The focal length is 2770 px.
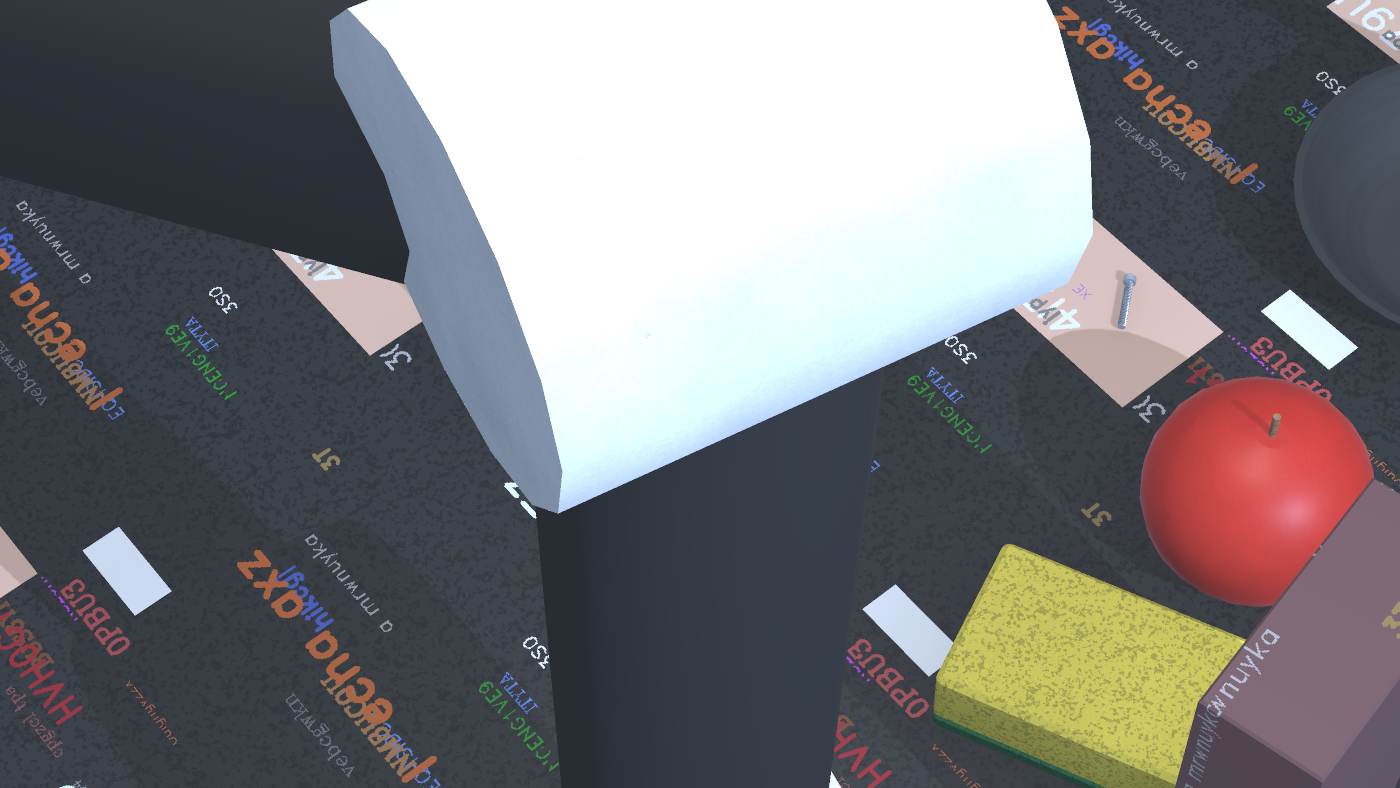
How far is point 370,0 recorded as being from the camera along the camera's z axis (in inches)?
15.60

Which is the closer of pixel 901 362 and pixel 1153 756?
pixel 1153 756

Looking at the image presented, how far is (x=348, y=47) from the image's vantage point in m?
0.408

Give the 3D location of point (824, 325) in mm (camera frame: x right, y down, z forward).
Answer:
(18, -10, 396)

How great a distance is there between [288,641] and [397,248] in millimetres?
514

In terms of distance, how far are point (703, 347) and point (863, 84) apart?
43 mm

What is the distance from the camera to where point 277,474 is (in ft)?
3.165

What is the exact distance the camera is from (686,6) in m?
0.384

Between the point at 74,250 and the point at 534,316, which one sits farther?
the point at 74,250

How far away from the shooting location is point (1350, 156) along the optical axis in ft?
3.315

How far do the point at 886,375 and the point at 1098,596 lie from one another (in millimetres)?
129

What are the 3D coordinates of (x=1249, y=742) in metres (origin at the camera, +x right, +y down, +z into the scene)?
(0.139, 0.088, 0.702)

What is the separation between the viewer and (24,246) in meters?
1.023

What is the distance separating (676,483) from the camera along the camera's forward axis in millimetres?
448

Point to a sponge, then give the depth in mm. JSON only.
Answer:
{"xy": [1078, 675], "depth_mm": 878}

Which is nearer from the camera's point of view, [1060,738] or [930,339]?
[930,339]

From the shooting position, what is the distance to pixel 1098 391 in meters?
0.975

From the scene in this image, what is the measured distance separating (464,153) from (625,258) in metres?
0.026
